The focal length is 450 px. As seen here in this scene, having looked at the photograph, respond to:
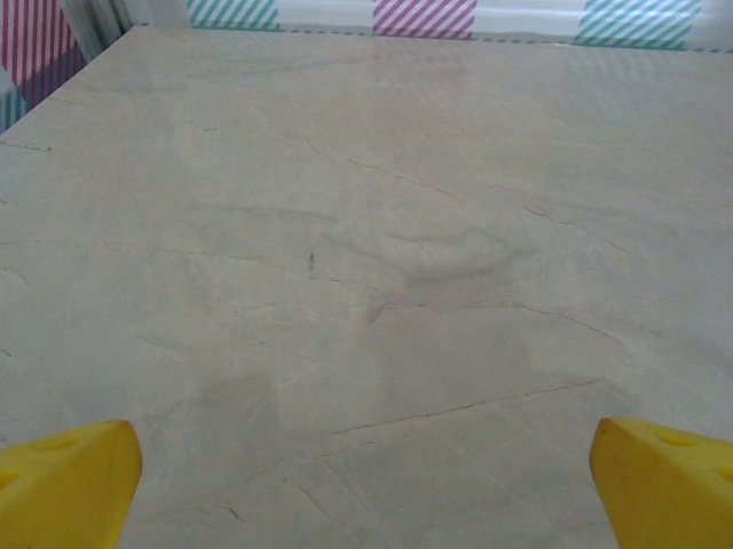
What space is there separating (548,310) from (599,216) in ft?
0.24

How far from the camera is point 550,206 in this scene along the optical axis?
233mm

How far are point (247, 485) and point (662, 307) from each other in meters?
0.18

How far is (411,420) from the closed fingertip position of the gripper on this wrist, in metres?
0.07

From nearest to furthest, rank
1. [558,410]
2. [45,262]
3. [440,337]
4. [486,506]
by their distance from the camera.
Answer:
1. [486,506]
2. [558,410]
3. [440,337]
4. [45,262]

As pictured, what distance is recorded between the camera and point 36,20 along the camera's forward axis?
37.3 cm

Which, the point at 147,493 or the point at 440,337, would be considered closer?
the point at 147,493

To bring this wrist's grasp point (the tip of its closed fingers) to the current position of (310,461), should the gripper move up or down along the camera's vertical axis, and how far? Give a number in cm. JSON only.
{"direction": "down", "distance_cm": 2.7}

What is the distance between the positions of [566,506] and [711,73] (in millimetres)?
348

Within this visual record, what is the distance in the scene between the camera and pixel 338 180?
0.817 ft

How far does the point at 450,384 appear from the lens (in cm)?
16.7

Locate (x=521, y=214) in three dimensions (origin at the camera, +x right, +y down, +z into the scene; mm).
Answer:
(82, -31, 228)

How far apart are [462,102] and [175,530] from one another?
11.28 inches

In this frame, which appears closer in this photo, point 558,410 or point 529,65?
point 558,410

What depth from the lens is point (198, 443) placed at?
154 mm

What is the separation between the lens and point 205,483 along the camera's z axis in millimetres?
145

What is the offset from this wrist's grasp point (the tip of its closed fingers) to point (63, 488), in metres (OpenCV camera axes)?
(-0.049, 0.000, -0.020)

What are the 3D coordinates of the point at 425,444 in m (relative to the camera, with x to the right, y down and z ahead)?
(0.022, 0.057, 0.153)

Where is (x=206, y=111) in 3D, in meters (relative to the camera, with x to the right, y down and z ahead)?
(-0.103, -0.111, 0.301)

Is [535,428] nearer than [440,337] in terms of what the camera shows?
Yes

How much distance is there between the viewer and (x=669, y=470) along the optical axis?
0.235 ft

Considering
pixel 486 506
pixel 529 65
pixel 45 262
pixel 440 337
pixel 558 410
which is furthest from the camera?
pixel 529 65

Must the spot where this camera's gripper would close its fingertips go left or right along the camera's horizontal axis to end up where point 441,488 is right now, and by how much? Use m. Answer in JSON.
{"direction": "right", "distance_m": 0.025}

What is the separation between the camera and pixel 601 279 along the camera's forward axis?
0.20 meters

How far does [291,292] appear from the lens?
7.75 inches

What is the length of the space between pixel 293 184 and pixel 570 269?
0.15m

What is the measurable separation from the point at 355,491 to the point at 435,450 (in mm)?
30
